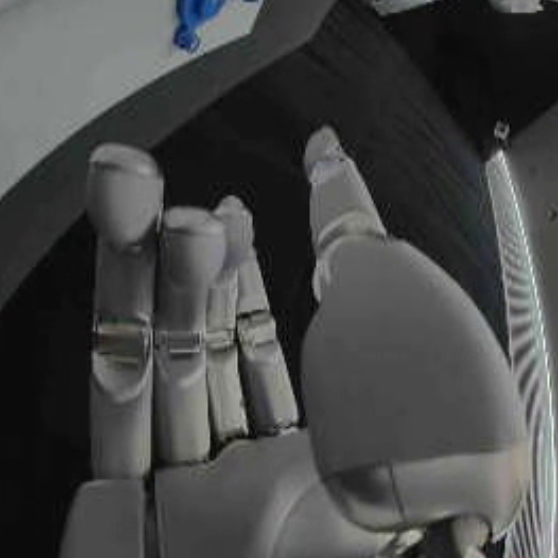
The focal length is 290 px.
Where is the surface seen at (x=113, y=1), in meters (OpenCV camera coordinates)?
(-0.114, -0.145, 0.140)

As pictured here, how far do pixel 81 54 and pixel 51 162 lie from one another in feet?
0.287

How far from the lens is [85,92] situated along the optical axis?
6.88 inches

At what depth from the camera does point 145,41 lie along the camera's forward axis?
0.199 metres

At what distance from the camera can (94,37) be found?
14.7 centimetres

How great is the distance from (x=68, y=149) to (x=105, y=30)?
0.097 metres

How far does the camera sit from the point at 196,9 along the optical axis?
0.209 metres

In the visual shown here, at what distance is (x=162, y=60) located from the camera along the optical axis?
24.1 centimetres

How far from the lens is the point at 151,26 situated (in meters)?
0.193

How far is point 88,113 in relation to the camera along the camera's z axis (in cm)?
19.3

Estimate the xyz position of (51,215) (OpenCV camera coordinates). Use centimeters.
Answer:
(-22.6, -4.8, 23.4)

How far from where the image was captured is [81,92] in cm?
17.1

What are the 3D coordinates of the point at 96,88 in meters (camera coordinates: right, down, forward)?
(-0.146, -0.118, 0.183)

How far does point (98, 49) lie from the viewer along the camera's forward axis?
0.159 m
